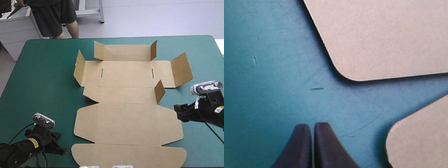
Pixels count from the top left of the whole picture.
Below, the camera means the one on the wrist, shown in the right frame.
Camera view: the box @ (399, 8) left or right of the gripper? Right.
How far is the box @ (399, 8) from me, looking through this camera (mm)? 223 millimeters.
